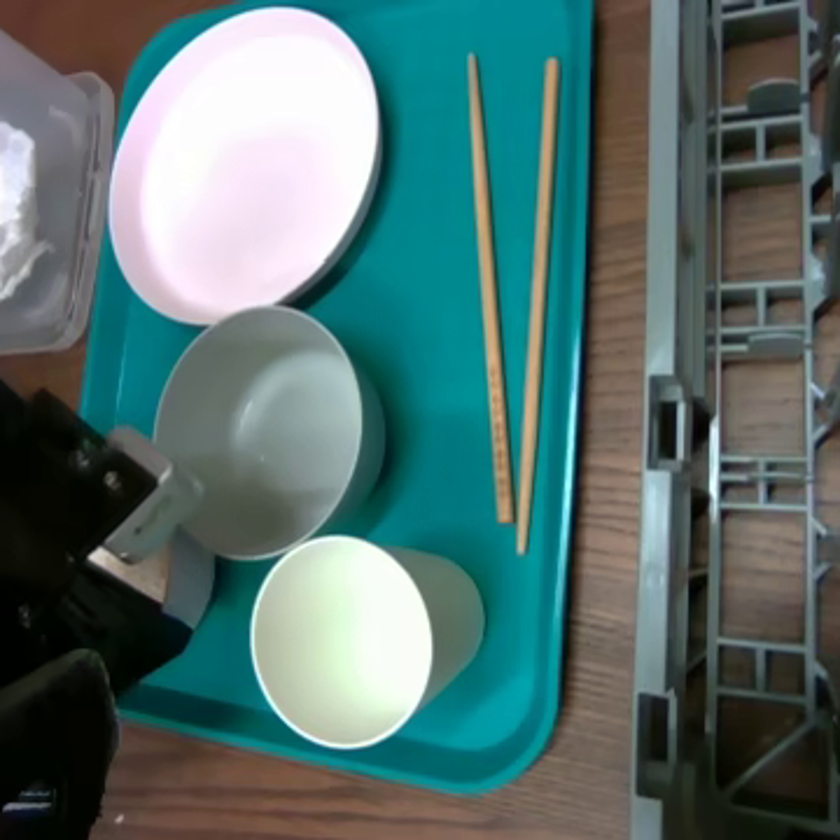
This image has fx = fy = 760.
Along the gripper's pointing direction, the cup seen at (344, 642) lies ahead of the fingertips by 16 centimeters.
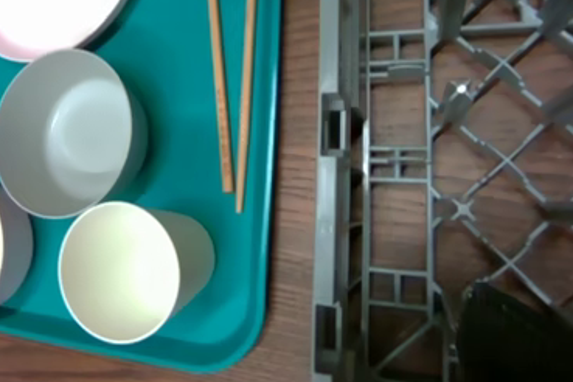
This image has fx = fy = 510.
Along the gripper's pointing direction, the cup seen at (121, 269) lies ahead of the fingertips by 16 centimeters.
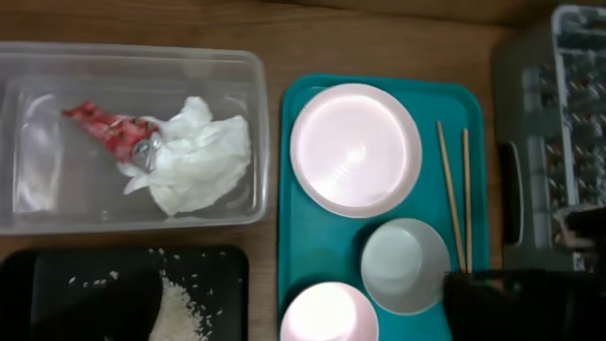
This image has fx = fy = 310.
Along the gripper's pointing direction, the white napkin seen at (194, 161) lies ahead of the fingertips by 27 centimeters.
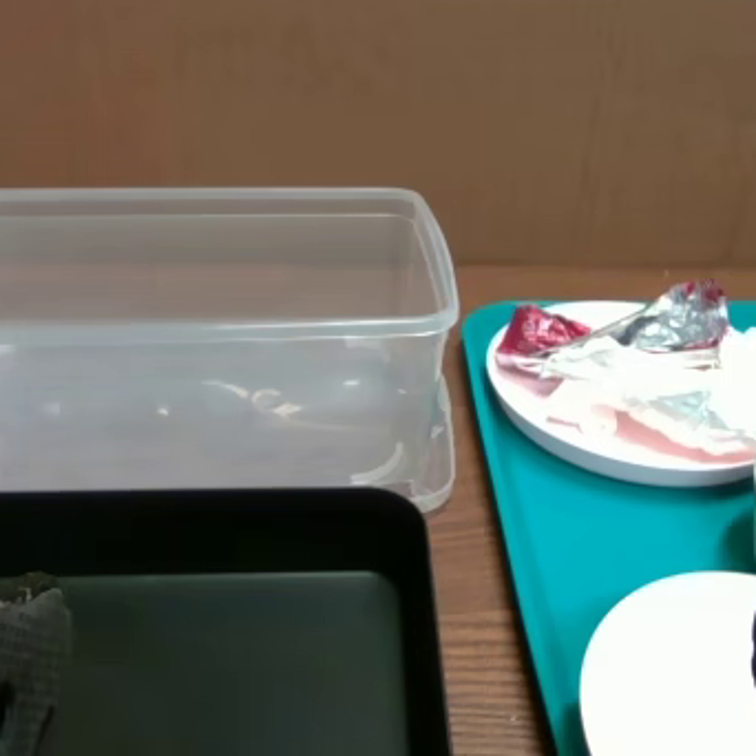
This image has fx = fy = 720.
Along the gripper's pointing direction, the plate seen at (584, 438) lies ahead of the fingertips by 24 centimeters.
